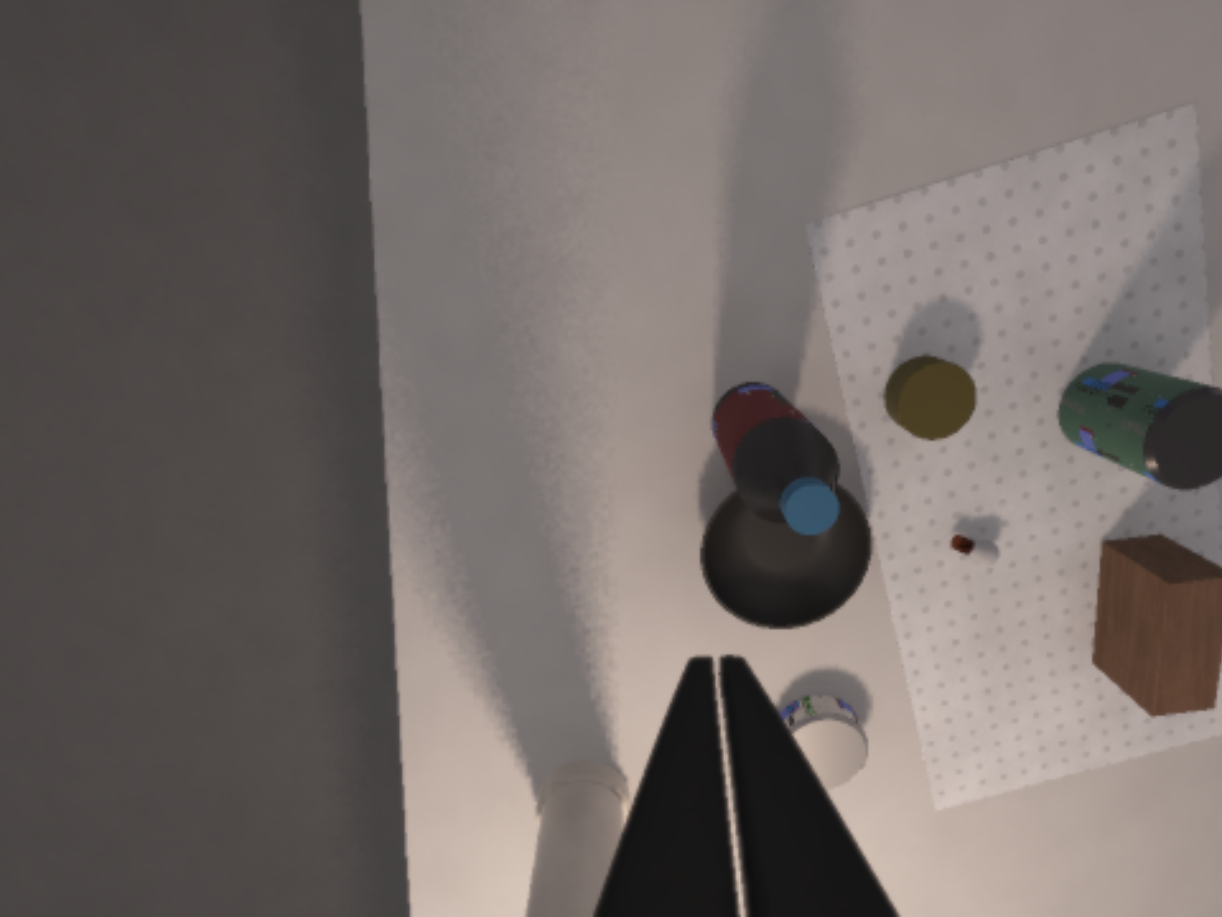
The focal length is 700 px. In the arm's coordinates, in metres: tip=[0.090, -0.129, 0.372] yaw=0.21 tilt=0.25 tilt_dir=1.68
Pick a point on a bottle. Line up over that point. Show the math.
Bottle: at (777, 459)
Going straight down, the gripper lands at: (646, 328)
Offset right in the picture ≈ 0.074 m
Offset up in the picture ≈ -0.059 m
Picture right, in the arm's axes = (cos(yaw), sin(yaw)) = (cos(0.21), sin(0.21)) = (0.978, 0.208)
Picture up, in the arm's axes = (-sin(yaw), cos(yaw)) = (-0.208, 0.978)
Move = offset right * picture right + offset up * picture up = 0.074 * (0.978, 0.208) + (-0.059) * (-0.208, 0.978) = (0.085, -0.042) m
Target = tip + move = (0.090, -0.129) + (0.085, -0.042) = (0.175, -0.171) m
Distance to move = sqrt(0.085^2 + (-0.042)^2) = 0.095 m
Lined up before moving (within 0.02 m)? 0.095 >= 0.02, so no
